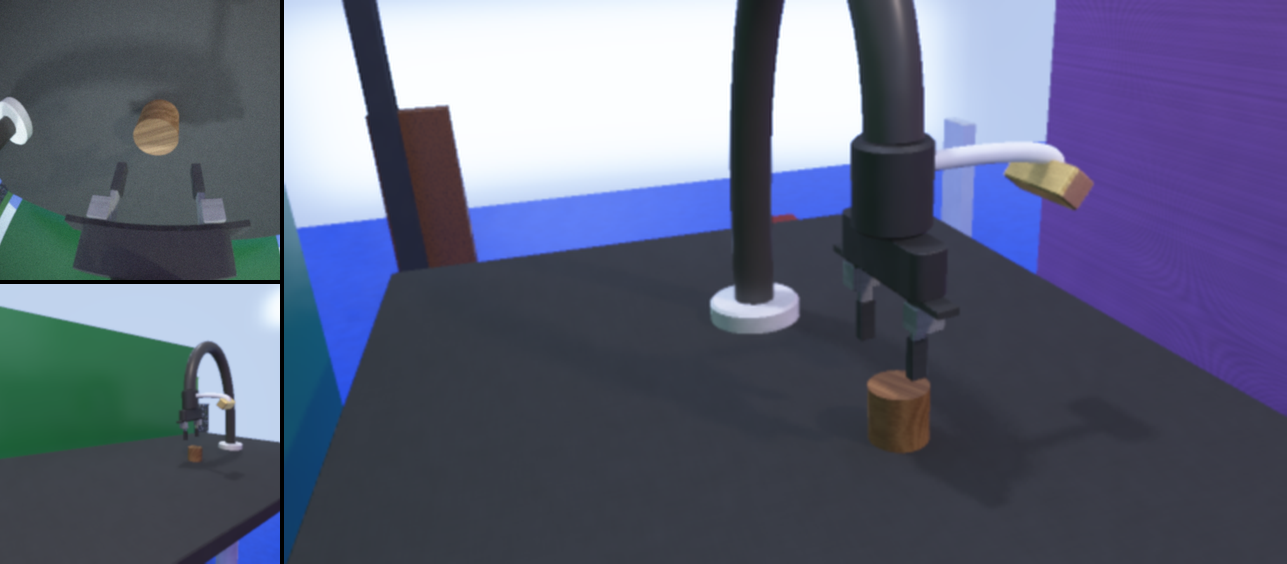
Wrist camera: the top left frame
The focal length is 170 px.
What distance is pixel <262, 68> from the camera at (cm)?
13.3
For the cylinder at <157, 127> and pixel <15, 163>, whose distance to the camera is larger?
pixel <15, 163>
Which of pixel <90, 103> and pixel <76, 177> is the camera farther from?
pixel <76, 177>
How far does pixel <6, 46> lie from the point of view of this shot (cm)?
17.3
